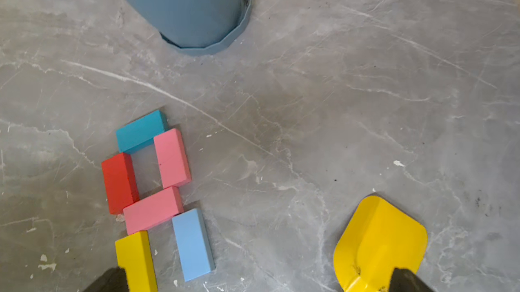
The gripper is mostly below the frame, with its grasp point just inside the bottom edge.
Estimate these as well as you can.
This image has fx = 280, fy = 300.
distance, fingertips to the teal block	10.9in
end effector to the toy shovel axial	4.5in
the toy shovel lateral displacement relative to the gripper	right by 4.4in
